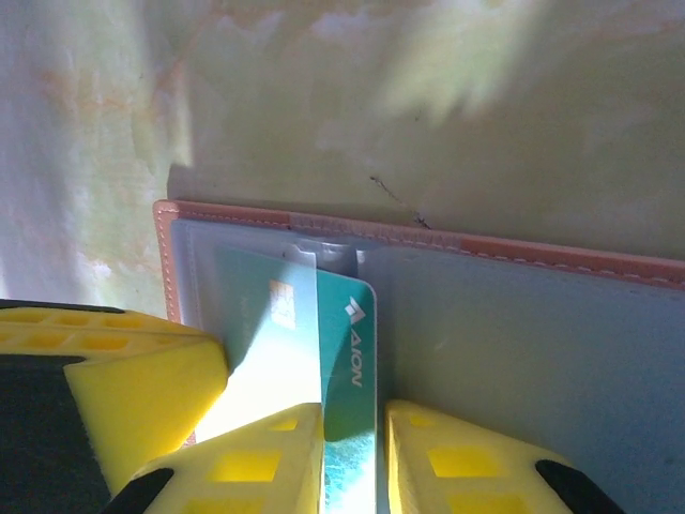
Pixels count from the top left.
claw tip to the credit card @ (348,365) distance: 1.4 cm
